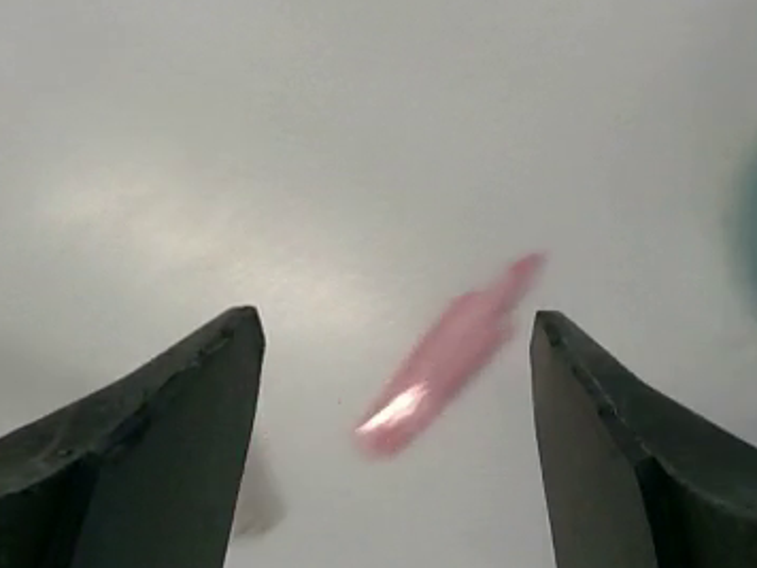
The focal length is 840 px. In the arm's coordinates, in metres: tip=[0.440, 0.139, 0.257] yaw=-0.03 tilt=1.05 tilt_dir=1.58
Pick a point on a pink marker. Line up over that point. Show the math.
Pink marker: at (475, 324)
Going straight down, the gripper lands at: (451, 357)
Offset right in the image ≈ 0.011 m
Offset up in the image ≈ 0.014 m
Image right, in the arm's axes = (cos(yaw), sin(yaw)) = (cos(-0.03), sin(-0.03)) = (1.000, -0.030)
Image up, in the arm's axes = (-sin(yaw), cos(yaw)) = (0.030, 1.000)
Move = offset right × image right + offset up × image up = 0.011 × (1.000, -0.030) + 0.014 × (0.030, 1.000) = (0.011, 0.014) m
Target = tip + move = (0.440, 0.139) + (0.011, 0.014) = (0.451, 0.153) m
Distance to move = √(0.011² + 0.014²) = 0.018 m
Already lined up (within 0.02 m)? 0.018 < 0.02, so yes
